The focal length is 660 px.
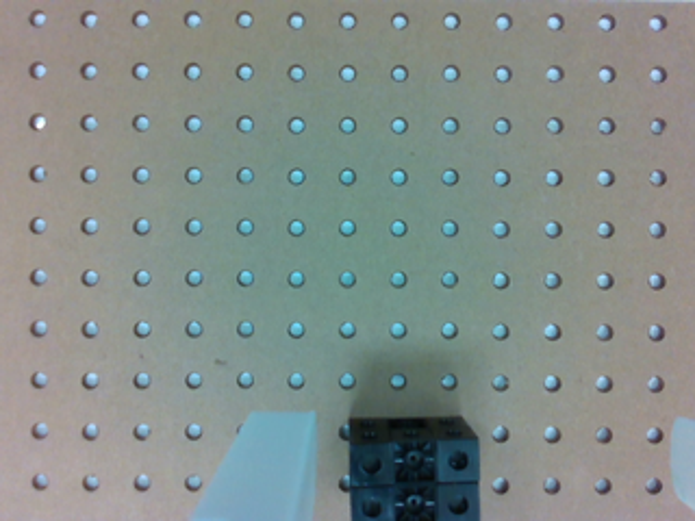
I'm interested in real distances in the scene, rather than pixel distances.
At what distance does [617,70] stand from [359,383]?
0.200 meters

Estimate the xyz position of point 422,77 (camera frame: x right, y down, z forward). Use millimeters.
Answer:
(36, -90, 329)

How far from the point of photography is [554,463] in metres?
0.333

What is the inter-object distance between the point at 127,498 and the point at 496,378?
19.3 centimetres

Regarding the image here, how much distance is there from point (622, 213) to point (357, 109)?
140 mm

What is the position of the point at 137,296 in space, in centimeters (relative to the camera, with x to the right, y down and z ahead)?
(-10.4, 1.8, 33.1)

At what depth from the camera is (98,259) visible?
0.331 meters

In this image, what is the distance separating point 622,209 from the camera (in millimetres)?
331

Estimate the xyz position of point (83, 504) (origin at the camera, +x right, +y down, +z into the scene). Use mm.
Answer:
(-131, 122, 333)

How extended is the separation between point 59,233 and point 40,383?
0.245ft

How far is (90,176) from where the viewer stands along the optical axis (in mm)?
330

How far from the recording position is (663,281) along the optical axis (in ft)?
1.088

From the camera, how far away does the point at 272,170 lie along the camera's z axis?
0.330 metres

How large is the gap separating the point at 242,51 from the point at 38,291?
155mm

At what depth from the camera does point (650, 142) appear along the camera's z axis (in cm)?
33.0

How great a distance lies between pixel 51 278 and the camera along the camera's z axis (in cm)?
33.1

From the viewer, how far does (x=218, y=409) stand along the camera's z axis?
1.090ft

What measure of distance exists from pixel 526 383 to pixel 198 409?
0.536 ft
